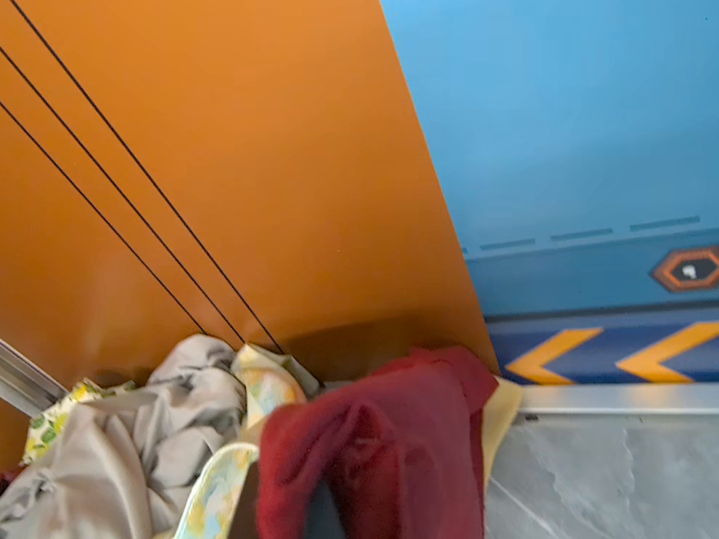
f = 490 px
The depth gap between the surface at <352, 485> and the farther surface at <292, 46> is one hundred seventy-three millimetres.
